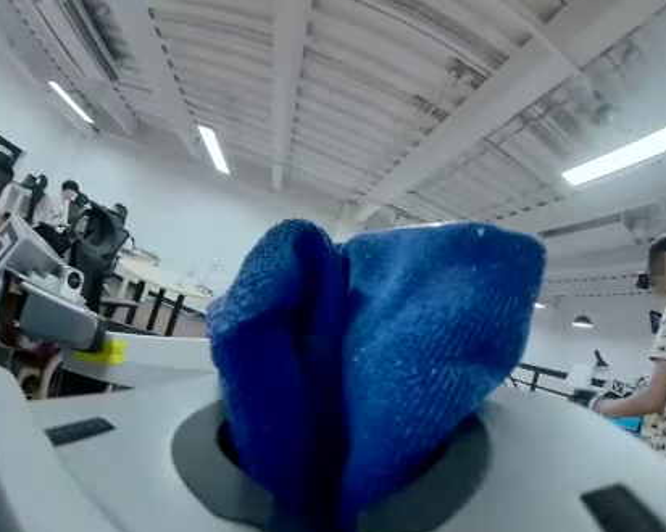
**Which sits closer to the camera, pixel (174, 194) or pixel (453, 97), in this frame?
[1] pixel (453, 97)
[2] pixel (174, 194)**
1

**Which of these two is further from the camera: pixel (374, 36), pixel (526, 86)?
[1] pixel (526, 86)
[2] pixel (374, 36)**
2

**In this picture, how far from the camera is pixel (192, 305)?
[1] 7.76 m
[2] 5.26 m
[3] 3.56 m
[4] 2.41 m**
3

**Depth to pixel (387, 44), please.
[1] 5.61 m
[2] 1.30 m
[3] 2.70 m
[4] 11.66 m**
2

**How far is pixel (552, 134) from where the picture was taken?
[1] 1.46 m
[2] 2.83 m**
1

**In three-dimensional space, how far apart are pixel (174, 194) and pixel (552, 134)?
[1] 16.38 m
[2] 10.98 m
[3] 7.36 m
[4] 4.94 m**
4

